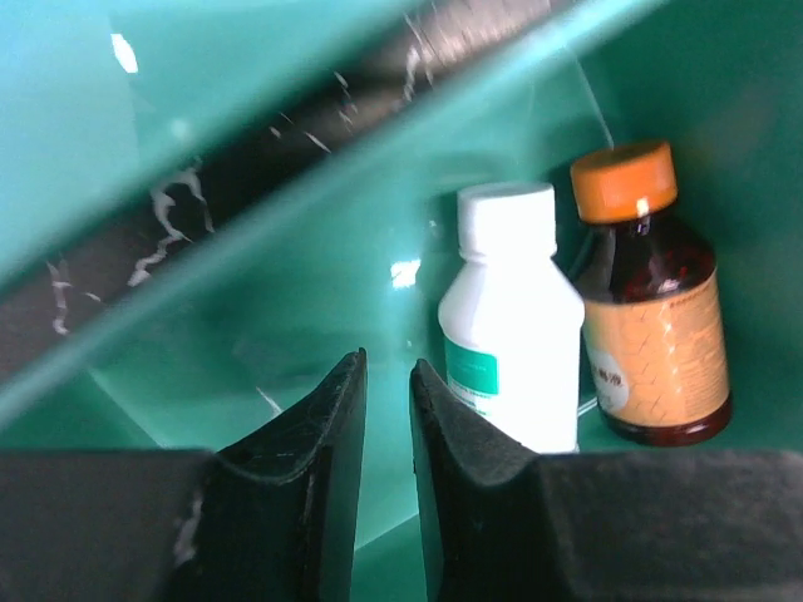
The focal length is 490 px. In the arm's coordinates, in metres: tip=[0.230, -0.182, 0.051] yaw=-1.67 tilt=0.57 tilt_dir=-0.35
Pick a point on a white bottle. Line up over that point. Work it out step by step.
White bottle: pixel (511, 314)
Spot straight below the gripper: (373, 327)
Error right in the image ≈ 0.035 m
Error up in the image ≈ 0.018 m
Image right, in the arm's axes = (cos(yaw), sin(yaw)) = (cos(-1.67), sin(-1.67)) = (-0.099, -0.995)
Image up, in the arm's axes = (-sin(yaw), cos(yaw)) = (0.995, -0.099)
Move = error right * image right + error up * image up = 0.035 * (-0.099, -0.995) + 0.018 * (0.995, -0.099) = (0.014, -0.037) m
Goal = tip + move = (0.230, -0.182) + (0.014, -0.037) = (0.244, -0.219) m
Distance to move = sqrt(0.014^2 + (-0.037)^2) = 0.040 m
Lined up before moving (within 0.02 m)? 0.040 >= 0.02, so no
